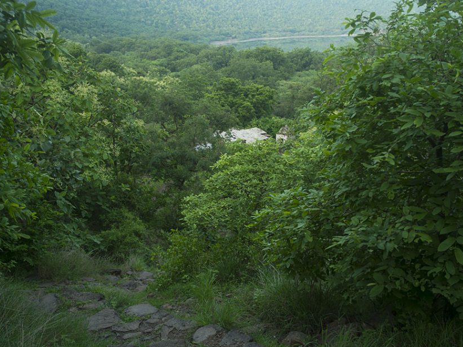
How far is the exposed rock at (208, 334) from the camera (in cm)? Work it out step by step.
Edge pixels: (192, 341), (218, 326)
Real size ≈ 27.9 cm
Apparent size = sqrt((218 - 192)^2 + (341 - 326)^2) = 30 px
Focal length ≈ 470 px
Depth = focal length * real size / apparent size = 470 * 27.9 / 30 = 437.1 cm
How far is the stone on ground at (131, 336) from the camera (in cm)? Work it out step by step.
Edge pixels: (121, 337), (141, 334)
Real size ≈ 20.0 cm
Apparent size = sqrt((141 - 121)^2 + (337 - 334)^2) = 20 px
Depth = focal length * real size / apparent size = 470 * 20.0 / 20 = 470.0 cm
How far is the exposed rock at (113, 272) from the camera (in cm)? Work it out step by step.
Edge pixels: (104, 272), (121, 272)
Real size ≈ 29.4 cm
Apparent size = 121 - 104 = 17 px
Depth = focal length * real size / apparent size = 470 * 29.4 / 17 = 812.8 cm
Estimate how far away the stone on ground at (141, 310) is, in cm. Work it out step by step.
Edge pixels: (126, 313), (156, 307)
Real size ≈ 35.6 cm
Apparent size = sqrt((156 - 126)^2 + (313 - 307)^2) = 31 px
Depth = focal length * real size / apparent size = 470 * 35.6 / 31 = 539.7 cm
